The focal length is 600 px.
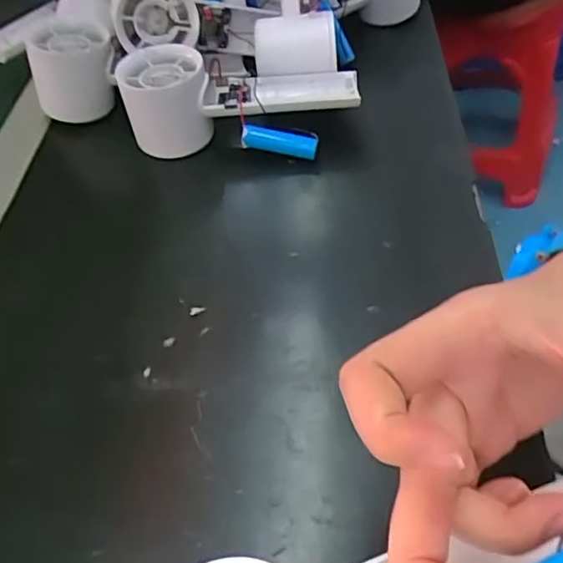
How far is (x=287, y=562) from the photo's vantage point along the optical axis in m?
0.24

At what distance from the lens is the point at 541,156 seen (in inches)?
55.82

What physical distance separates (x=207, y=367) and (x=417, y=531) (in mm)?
158

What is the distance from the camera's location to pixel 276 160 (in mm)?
401

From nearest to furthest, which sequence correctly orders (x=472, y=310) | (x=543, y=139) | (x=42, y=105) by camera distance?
(x=472, y=310) < (x=42, y=105) < (x=543, y=139)

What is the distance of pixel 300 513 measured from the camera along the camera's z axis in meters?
0.25

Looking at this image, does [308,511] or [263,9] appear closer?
[308,511]

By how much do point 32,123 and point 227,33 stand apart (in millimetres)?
161

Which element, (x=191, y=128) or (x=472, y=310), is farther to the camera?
(x=191, y=128)

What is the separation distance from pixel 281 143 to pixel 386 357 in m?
0.25

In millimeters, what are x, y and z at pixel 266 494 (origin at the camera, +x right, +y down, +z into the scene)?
(-6, 91, 257)

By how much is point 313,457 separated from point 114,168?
0.27 m

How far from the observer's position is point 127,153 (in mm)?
430

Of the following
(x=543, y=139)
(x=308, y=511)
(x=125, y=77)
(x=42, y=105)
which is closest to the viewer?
(x=308, y=511)

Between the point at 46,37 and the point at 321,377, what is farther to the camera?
the point at 46,37

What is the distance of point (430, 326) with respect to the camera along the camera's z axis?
0.18 m

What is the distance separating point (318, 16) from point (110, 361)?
0.27 metres

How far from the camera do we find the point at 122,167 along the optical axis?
43.4 centimetres

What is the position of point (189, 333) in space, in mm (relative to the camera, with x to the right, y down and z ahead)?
(-48, 27, 315)

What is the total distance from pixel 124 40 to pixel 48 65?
0.05m

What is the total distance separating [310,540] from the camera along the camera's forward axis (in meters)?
0.24

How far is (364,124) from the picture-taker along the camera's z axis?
0.47 meters

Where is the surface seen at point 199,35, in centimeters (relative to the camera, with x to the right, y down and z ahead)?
(-5.9, -17.6, 42.9)
